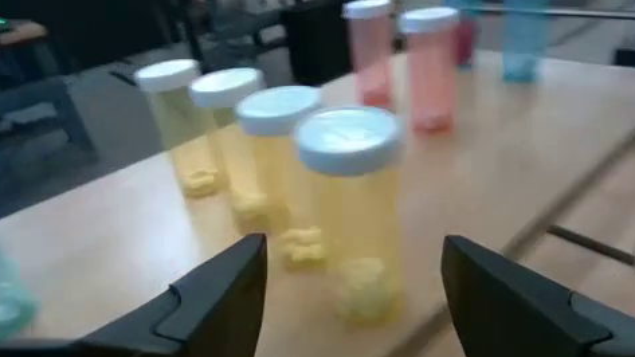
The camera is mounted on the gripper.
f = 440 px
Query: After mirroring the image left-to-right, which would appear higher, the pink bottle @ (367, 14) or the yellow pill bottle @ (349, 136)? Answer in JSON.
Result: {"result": "the pink bottle"}
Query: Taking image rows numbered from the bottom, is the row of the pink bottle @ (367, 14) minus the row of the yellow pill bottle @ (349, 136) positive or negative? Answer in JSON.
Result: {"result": "positive"}
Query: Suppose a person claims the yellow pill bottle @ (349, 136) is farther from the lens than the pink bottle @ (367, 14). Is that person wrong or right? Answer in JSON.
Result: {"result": "wrong"}
